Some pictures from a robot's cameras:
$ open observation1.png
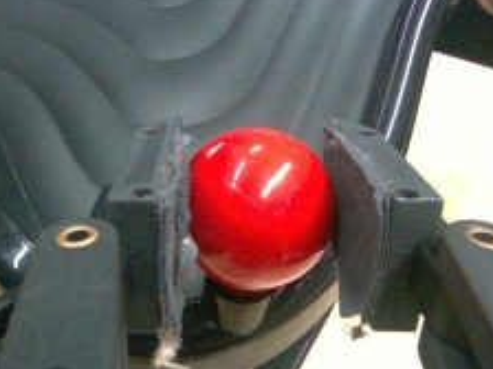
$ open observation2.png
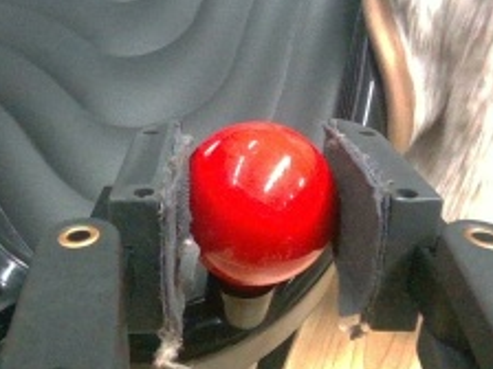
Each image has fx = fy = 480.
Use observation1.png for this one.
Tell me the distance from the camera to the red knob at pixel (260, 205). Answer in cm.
approx. 9.0 cm
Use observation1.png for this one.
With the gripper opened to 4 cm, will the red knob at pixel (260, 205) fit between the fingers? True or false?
true
